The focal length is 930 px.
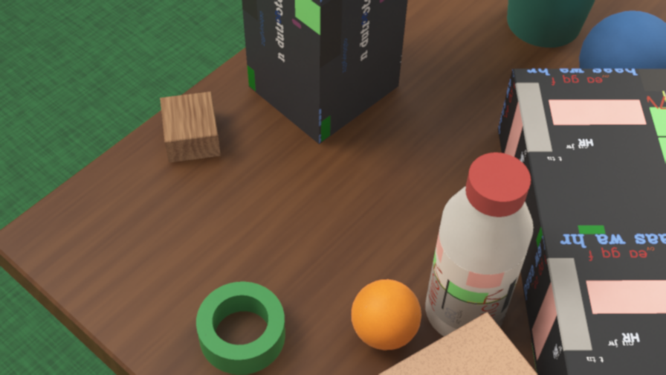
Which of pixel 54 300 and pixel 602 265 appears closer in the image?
pixel 602 265

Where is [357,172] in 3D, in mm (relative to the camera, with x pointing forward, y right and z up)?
(617, 16, 10)

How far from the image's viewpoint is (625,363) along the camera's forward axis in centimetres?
47.0

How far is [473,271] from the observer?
1.581 ft

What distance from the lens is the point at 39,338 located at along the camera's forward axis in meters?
1.524

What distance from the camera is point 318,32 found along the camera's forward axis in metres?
0.548

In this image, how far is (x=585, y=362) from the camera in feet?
1.542

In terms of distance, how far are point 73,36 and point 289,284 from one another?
1.516m

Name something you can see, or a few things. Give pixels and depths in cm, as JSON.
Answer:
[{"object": "block", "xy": [189, 126], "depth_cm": 60.9}, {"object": "bottle", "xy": [480, 245], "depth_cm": 46.7}, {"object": "ball", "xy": [386, 315], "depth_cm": 51.1}]

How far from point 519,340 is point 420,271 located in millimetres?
73

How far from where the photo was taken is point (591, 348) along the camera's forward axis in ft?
1.558

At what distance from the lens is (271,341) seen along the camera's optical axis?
0.521 m

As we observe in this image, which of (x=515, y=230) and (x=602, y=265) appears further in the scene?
(x=602, y=265)

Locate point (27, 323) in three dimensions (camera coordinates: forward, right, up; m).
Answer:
(1.540, -0.505, -0.224)

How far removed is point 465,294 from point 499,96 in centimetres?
20.6

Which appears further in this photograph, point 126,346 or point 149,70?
point 149,70

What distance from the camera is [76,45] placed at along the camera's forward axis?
1.925 m

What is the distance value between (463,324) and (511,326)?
0.135 ft
